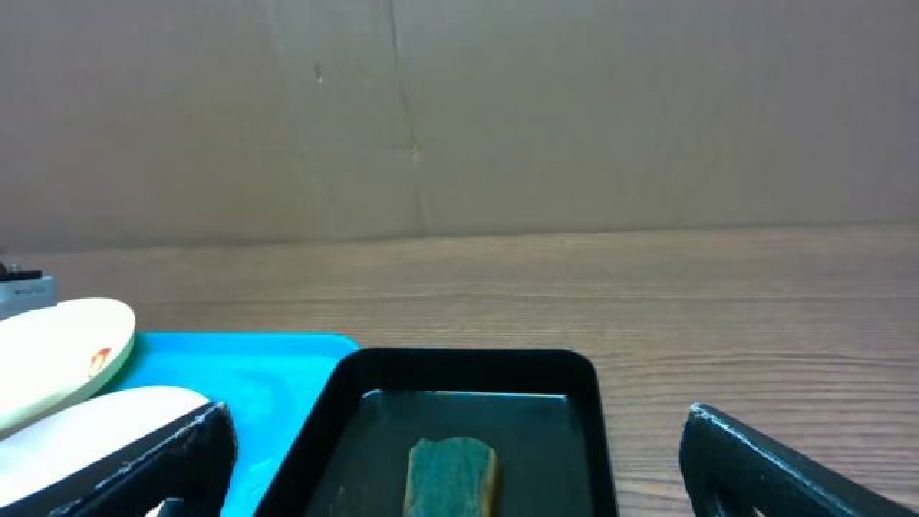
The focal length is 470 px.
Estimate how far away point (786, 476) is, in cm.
6.6
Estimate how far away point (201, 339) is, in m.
0.455
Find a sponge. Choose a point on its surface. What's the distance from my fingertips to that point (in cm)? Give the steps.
Where the fingertips would meet: at (454, 427), depth ≈ 9.5 cm
Sponge: at (453, 478), depth ≈ 26.2 cm
Forward = object depth - fingertip depth = 26.2 - 9.5 = 16.7 cm
Right of the fingertips ≈ -0.1 cm
Down from the fingertips ≈ 9.1 cm
Straight-line distance = sqrt(forward^2 + right^2 + down^2) = sqrt(16.7^2 + (-0.1)^2 + 9.1^2) = 19.0 cm
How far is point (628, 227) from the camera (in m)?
0.610
